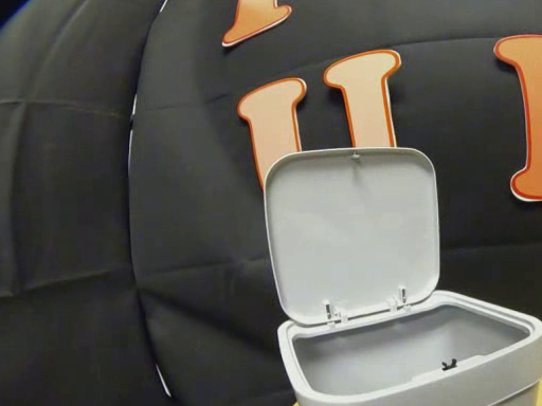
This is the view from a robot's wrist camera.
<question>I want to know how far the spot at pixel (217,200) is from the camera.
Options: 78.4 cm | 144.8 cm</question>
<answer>78.4 cm</answer>
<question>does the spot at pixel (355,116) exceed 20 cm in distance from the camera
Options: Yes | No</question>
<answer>Yes</answer>
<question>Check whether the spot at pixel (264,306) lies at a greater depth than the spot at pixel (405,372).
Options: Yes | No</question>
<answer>Yes</answer>
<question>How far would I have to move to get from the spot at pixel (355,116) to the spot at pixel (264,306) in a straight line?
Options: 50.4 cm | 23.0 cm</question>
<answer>50.4 cm</answer>
